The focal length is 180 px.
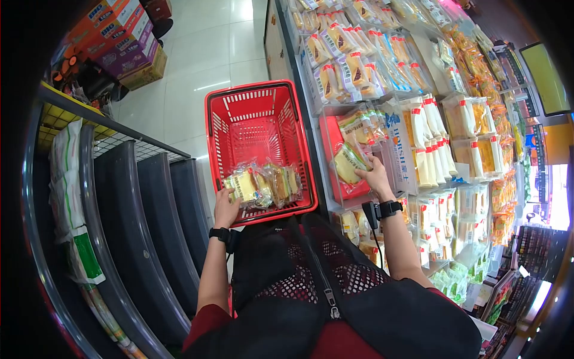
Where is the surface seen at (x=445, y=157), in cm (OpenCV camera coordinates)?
(44.9, -9.3, 44.0)

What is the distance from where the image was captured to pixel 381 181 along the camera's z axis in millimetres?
418

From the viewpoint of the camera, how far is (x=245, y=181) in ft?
1.927

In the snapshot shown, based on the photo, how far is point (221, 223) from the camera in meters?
0.444

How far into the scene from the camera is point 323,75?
1.602 feet

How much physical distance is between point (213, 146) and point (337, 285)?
1.823ft

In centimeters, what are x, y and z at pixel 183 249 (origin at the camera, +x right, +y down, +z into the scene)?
(-61.2, 32.0, 76.3)

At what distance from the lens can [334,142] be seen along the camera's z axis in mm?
581

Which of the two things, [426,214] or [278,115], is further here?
[278,115]

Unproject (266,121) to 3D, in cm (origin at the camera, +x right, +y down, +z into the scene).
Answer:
(-17.1, -31.3, 82.6)

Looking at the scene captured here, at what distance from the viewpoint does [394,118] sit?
473mm

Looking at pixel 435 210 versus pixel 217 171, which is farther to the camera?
pixel 217 171

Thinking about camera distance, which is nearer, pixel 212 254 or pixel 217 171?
pixel 212 254

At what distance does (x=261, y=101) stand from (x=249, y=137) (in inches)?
8.04

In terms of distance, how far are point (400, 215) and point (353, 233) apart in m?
0.158

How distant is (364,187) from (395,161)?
0.451 ft

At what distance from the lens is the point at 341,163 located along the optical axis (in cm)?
52.4

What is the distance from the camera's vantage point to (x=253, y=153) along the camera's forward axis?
82.1 centimetres

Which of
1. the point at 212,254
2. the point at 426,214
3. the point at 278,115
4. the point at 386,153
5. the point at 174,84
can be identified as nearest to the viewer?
the point at 212,254

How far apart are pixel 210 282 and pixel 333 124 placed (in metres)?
0.576

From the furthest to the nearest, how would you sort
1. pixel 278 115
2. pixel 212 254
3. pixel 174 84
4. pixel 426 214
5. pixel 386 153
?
pixel 174 84
pixel 278 115
pixel 386 153
pixel 426 214
pixel 212 254

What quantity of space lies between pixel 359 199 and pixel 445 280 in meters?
0.469

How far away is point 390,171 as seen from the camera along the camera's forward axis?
1.837 ft
